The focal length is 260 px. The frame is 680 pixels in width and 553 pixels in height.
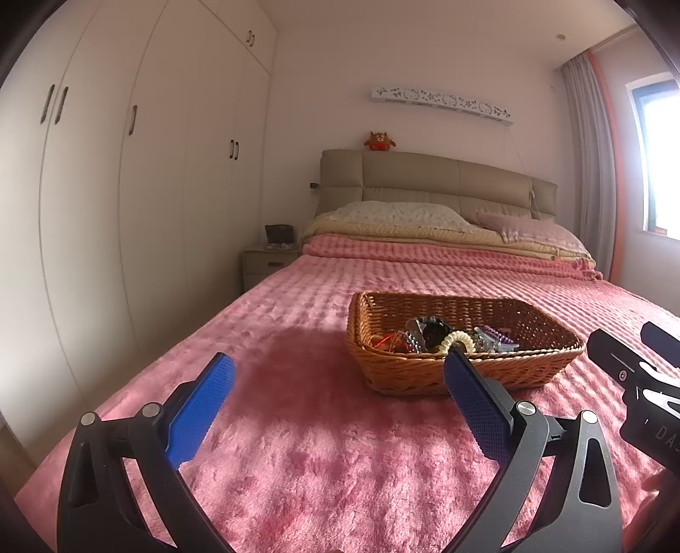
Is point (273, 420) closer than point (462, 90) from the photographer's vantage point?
Yes

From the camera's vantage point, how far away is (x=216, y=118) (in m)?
1.153

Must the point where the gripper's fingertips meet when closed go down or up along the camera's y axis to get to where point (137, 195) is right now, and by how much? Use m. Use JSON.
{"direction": "up", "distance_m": 0.372}

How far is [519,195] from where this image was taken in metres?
1.526

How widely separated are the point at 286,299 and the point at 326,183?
4.650 ft

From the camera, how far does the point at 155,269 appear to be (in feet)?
3.026

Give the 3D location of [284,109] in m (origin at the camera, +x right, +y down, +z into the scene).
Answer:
(-0.446, -1.369, 1.720)

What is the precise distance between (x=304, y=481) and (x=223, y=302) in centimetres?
155.2

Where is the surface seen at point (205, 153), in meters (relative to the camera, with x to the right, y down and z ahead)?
(-0.722, -0.683, 1.143)

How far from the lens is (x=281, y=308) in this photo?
17.97 inches

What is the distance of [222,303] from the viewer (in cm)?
150.5

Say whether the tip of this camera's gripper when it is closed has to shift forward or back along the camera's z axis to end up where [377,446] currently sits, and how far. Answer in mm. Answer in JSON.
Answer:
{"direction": "forward", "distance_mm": 48}

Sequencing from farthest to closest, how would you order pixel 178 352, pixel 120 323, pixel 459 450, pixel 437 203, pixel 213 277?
pixel 437 203 → pixel 213 277 → pixel 120 323 → pixel 178 352 → pixel 459 450

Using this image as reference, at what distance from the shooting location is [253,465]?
0.495 ft

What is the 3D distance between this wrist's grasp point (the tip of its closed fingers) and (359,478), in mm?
107

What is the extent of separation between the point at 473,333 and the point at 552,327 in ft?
0.411

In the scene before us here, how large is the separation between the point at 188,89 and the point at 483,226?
1736 mm

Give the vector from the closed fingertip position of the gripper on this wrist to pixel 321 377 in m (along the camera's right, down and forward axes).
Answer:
(-0.020, 0.068, 0.138)

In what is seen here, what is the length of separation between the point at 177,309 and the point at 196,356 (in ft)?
3.288

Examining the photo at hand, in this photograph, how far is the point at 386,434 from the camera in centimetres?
19.1

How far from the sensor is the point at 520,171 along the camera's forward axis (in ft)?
5.218

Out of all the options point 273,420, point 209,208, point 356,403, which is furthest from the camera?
point 209,208

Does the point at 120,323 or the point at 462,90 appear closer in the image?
the point at 120,323

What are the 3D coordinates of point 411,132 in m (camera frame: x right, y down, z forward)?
(0.527, -1.102, 1.662)

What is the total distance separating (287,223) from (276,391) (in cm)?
182.8

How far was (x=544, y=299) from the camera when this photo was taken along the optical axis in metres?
0.552

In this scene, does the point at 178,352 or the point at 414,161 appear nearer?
the point at 178,352
